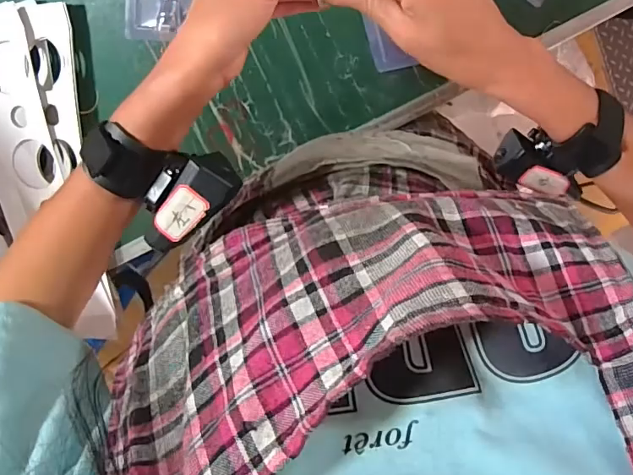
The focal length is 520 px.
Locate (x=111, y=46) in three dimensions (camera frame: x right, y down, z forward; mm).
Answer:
(-229, -199, 513)

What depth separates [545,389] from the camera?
180mm

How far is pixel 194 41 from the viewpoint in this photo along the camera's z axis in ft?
0.861

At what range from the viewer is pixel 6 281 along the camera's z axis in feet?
0.959

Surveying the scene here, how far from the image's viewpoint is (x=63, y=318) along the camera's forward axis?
318 millimetres

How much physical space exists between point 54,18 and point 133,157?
31.7 cm

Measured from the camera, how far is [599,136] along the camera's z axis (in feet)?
0.926

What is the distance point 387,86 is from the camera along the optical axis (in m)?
0.551

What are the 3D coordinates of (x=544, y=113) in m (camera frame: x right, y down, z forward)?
(0.142, -0.073, 0.295)

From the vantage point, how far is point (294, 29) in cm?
51.4

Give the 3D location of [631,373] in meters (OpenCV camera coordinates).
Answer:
(0.116, 0.059, 0.168)

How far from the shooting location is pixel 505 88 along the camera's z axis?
288 mm

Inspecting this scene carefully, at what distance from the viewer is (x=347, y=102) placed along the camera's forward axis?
1.827 ft
